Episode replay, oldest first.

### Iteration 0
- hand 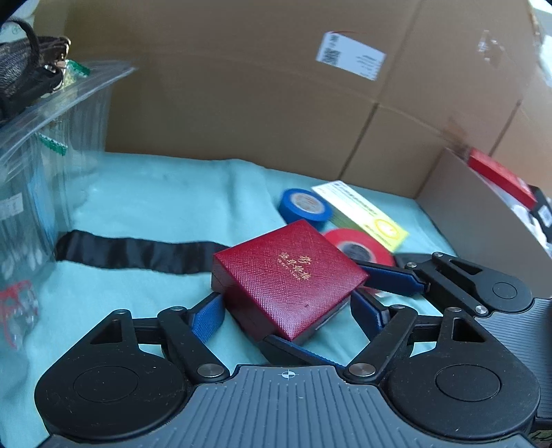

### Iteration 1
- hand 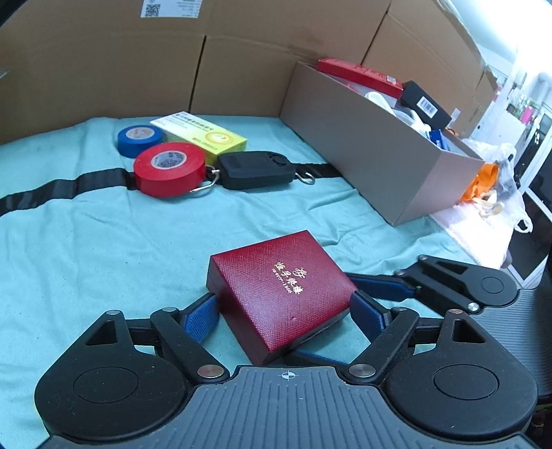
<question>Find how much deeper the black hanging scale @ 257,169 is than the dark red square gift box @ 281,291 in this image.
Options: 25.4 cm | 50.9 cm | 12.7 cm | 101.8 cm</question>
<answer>12.7 cm</answer>
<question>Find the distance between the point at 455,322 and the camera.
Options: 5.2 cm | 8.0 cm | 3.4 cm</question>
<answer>8.0 cm</answer>
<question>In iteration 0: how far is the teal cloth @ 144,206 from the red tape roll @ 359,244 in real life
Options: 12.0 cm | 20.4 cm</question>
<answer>20.4 cm</answer>
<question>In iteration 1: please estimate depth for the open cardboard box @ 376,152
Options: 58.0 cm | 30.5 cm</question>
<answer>30.5 cm</answer>
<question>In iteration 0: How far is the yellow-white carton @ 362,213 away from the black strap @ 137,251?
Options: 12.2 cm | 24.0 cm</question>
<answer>24.0 cm</answer>
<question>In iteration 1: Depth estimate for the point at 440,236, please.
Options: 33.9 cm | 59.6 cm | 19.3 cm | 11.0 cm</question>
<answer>33.9 cm</answer>
